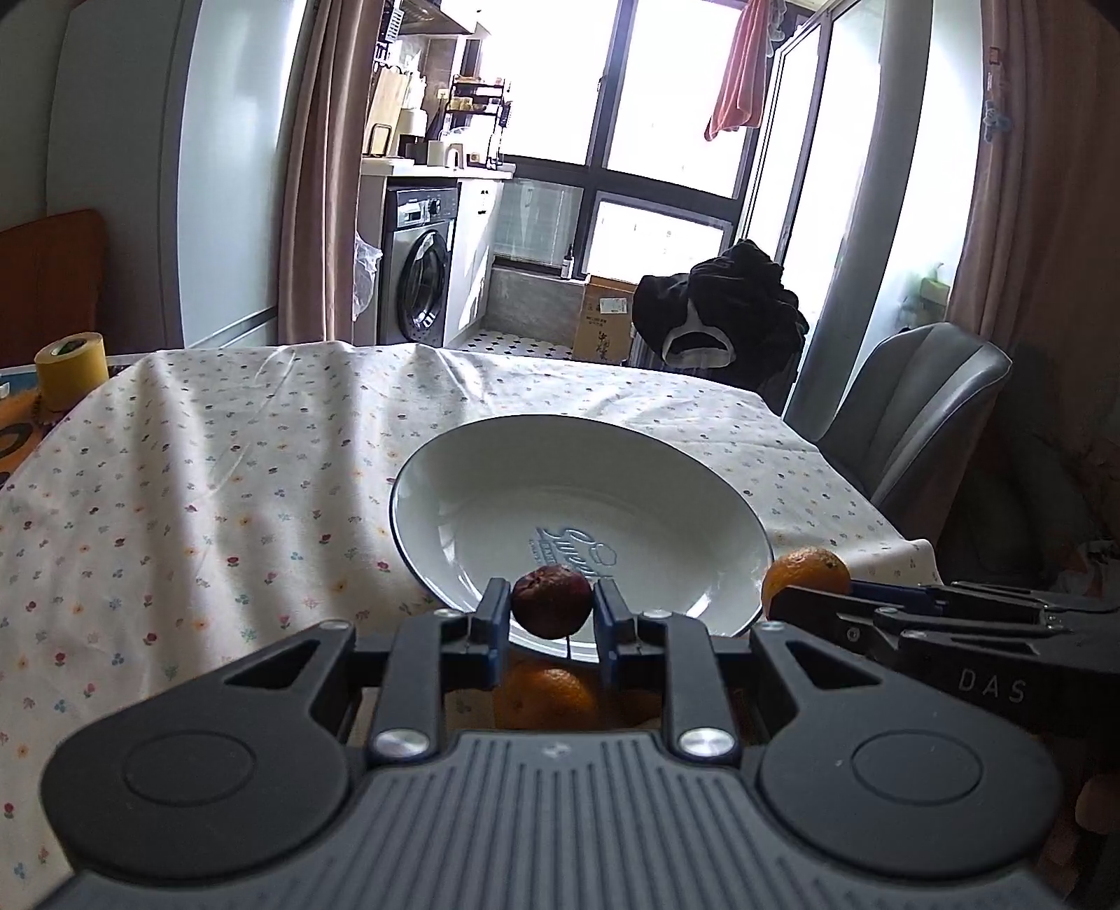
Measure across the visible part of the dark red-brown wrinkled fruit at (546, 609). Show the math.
Real span: about 2.0 cm
Opposite edges: (535, 636), (566, 566)
Apparent span = sqrt((566 - 535)^2 + (636 - 566)^2) = 77 px
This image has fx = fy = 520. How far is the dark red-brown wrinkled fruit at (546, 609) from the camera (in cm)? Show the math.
Distance from the camera = focal length * real span / apparent span = 520 * 2.0 / 77 = 13.5 cm
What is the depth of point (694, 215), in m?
2.439
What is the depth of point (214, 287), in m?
0.813
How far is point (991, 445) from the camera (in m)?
0.998
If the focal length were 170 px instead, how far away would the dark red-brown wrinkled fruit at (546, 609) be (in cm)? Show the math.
Distance from the camera = focal length * real span / apparent span = 170 * 2.0 / 77 = 4.4 cm
